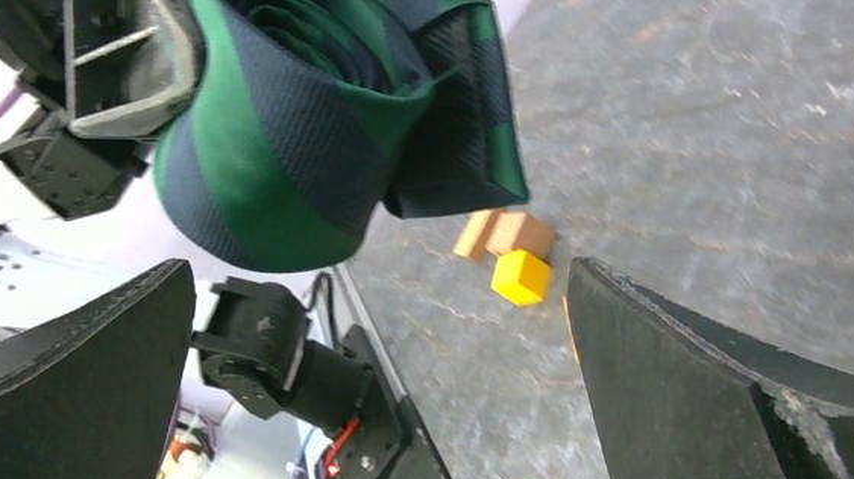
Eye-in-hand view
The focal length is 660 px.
Estimate the yellow block seen at (x=521, y=276)'s real width, not how big it looks in the image. Answer in millimetres. A rough figure will do. Number only.
Answer:
37
What is the distance between the dark green-and-navy plaid fabric necktie seen at (x=348, y=117) and the yellow block seen at (x=521, y=276), measured point to point? Answer in millimetres. A rough figure will do. Number only.
Answer:
308
please estimate depth for the dark green-and-navy plaid fabric necktie
Answer in millimetres. A rough figure will do. Number only.
Answer:
142
